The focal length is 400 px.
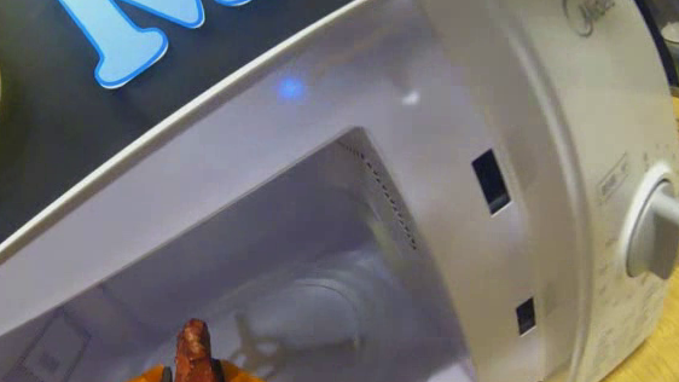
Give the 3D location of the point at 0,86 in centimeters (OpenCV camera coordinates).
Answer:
(-46.5, -18.9, 39.5)

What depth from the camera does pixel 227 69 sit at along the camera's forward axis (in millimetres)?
482

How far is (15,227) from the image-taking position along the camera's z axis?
1.457 feet

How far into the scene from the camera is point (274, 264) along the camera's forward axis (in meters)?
0.353

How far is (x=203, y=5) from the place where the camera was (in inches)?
17.84

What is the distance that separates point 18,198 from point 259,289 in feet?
1.349

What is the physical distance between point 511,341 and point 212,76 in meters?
0.470

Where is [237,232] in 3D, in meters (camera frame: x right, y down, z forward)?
(-0.089, 0.042, 0.340)

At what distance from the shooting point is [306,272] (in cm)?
34.5

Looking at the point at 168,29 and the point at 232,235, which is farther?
the point at 168,29

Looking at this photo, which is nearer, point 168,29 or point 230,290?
point 230,290

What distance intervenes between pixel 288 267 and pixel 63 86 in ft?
1.351

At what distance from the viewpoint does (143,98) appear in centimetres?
46.1

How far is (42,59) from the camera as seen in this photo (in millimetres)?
408

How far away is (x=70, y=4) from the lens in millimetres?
400

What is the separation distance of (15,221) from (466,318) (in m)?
0.605

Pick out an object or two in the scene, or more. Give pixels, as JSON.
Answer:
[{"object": "white microwave", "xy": [567, 157]}, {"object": "bottle", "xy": [677, 29]}, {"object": "round white knob", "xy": [659, 230]}]
